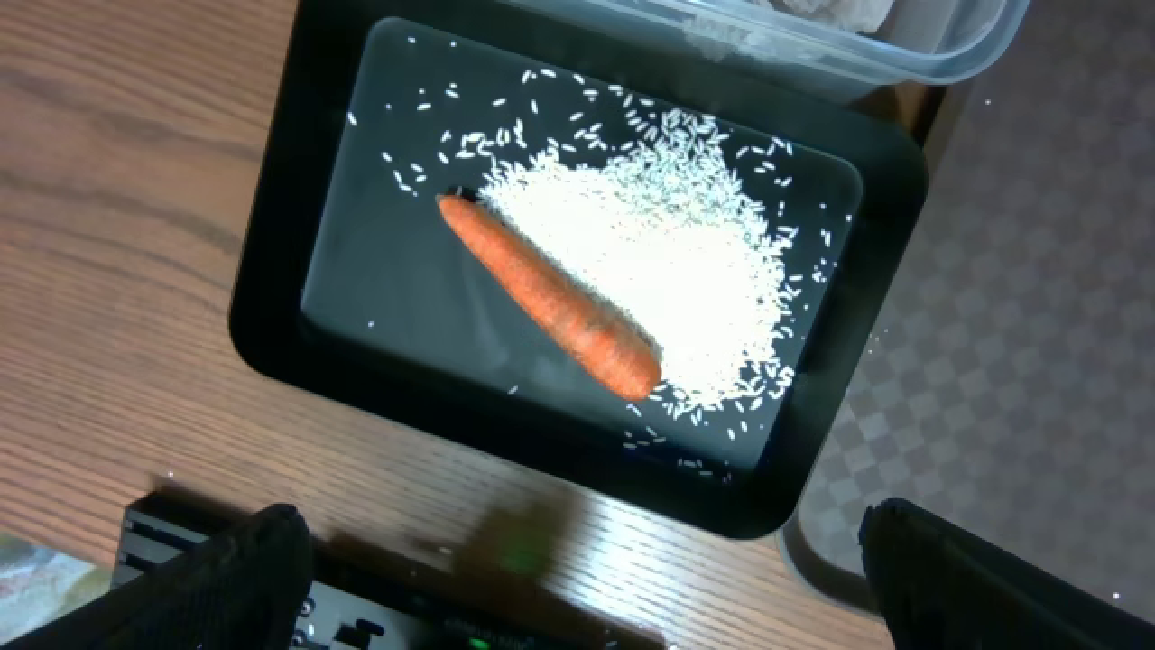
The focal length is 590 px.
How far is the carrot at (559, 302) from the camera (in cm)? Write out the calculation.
True size ≈ 13.4 cm
Opposite edges: (444, 195), (652, 389)
Size in pixels = sqrt((652 - 444)^2 + (389 - 195)^2) = 284 px
Distance = focal length * true size / size in pixels = 590 * 13.4 / 284 = 27.8 cm
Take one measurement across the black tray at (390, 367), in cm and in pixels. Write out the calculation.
True size ≈ 28.0 cm
Opposite edges: (269, 146), (862, 348)
Size in pixels = sqrt((862 - 269)^2 + (348 - 146)^2) = 626 px
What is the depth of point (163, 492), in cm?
32.9
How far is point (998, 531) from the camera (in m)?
0.282
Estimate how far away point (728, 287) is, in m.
0.279
